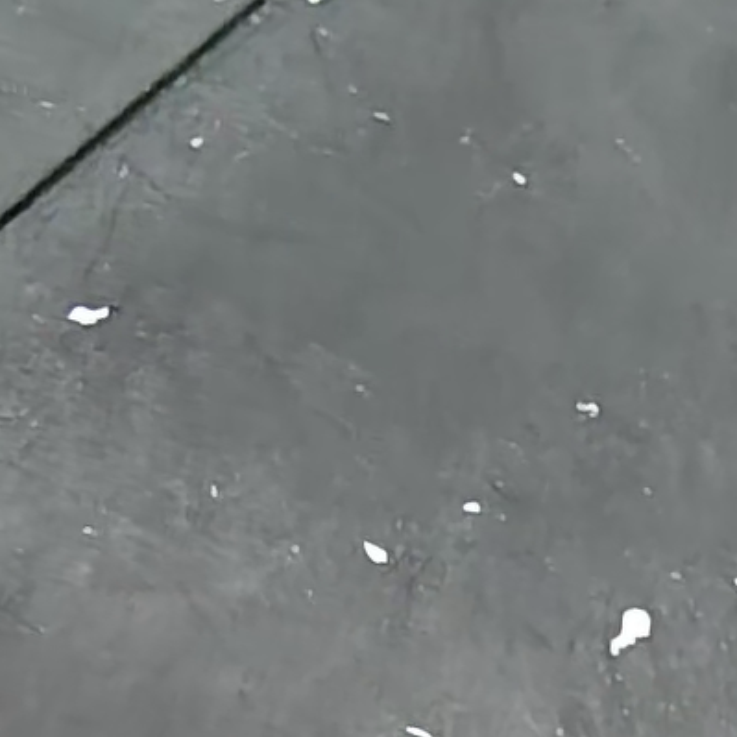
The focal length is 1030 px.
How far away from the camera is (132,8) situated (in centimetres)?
76.6

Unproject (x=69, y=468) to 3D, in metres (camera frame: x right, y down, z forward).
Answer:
(-0.148, 0.049, 0.498)

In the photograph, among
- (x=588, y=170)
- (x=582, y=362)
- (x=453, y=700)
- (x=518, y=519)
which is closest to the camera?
(x=453, y=700)

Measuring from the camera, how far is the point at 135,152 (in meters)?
0.66

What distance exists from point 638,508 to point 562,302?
130 mm

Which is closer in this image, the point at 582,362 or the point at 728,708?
the point at 728,708

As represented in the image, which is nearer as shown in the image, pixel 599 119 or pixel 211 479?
pixel 211 479

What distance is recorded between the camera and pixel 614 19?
746 mm

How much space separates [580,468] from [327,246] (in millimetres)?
199

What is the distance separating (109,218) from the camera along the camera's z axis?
620 mm

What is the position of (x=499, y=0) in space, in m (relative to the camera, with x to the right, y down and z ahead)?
(0.086, -0.246, 0.765)

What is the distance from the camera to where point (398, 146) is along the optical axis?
662 millimetres

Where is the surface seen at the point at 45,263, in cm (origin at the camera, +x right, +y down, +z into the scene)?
(-18.5, -5.9, 59.2)

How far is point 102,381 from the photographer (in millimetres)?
536

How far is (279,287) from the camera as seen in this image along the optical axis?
582mm

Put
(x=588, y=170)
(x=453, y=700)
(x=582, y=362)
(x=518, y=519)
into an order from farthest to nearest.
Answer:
1. (x=588, y=170)
2. (x=582, y=362)
3. (x=518, y=519)
4. (x=453, y=700)

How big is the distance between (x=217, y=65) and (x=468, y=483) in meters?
0.37

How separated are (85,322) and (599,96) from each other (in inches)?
13.75

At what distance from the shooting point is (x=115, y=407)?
52.5cm

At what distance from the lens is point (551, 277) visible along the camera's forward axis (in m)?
0.58

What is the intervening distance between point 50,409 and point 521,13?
17.09 inches

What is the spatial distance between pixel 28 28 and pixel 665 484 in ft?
1.78

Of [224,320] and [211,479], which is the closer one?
[211,479]
